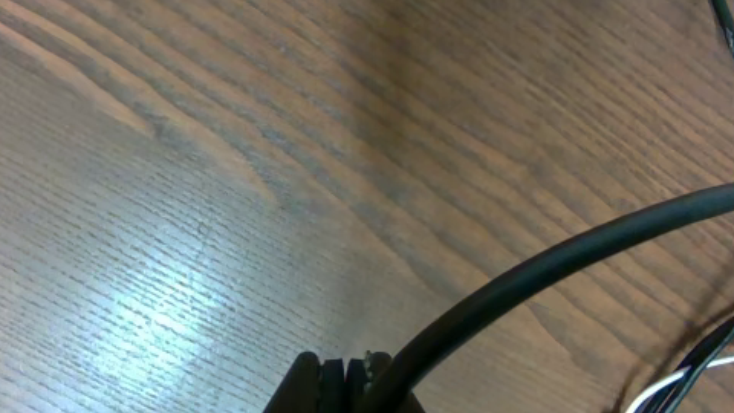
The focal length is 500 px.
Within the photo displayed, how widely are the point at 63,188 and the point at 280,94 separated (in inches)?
3.97

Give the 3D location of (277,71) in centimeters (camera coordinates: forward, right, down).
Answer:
(20.9, -3.8, -5.7)

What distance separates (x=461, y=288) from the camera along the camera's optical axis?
9.19 inches

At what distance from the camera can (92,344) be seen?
8.51 inches

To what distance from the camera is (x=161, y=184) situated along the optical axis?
21.0 cm

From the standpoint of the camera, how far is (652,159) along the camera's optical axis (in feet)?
0.77

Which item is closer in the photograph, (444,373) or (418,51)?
(418,51)

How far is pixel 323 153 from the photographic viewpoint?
216 millimetres

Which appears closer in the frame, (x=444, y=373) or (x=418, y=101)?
(x=418, y=101)

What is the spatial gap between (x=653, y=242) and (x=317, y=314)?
16.3 cm

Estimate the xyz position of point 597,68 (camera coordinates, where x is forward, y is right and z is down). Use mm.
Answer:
(226, 103, -62)

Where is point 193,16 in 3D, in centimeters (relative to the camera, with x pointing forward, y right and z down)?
(20.1, -7.2, -7.9)

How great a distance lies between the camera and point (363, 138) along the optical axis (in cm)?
21.7

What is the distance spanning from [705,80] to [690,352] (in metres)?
0.13

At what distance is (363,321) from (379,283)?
20 millimetres

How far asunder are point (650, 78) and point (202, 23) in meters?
0.20

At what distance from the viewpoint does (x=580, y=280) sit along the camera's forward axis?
0.788 feet

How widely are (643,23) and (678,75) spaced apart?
1.16 inches

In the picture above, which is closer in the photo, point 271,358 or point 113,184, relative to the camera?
point 113,184

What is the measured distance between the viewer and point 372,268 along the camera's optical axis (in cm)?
22.7

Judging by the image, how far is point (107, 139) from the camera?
0.669 feet
